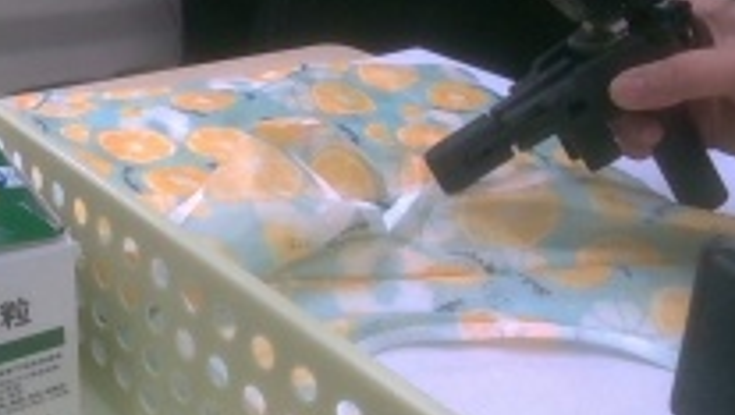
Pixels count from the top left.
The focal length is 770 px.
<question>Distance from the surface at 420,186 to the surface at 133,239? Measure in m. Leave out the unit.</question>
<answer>0.234</answer>
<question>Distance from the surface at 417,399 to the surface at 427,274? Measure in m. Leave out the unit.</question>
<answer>0.198</answer>
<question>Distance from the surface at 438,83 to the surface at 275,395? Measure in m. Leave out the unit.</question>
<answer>0.454</answer>
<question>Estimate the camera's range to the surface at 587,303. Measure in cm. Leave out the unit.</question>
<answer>36.8</answer>
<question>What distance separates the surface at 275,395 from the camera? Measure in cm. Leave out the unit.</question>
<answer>19.3</answer>
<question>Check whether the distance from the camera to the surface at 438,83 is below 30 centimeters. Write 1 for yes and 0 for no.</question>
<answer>0</answer>
